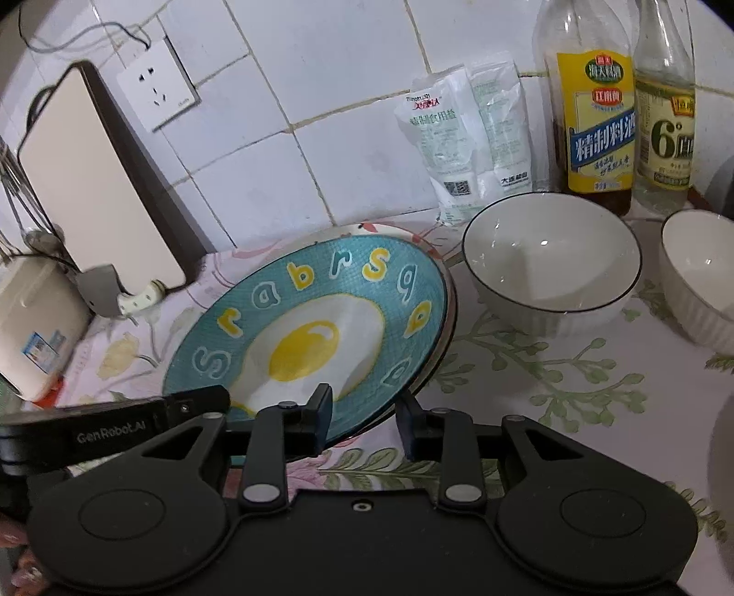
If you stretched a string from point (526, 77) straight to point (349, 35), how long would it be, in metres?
approximately 0.163 metres

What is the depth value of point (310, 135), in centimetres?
approximately 31.2 centimetres

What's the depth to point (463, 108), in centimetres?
approximately 24.2 centimetres

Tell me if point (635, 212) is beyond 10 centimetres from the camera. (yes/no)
yes

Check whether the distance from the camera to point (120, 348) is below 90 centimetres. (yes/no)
yes

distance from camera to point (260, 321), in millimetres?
approximately 245 millimetres

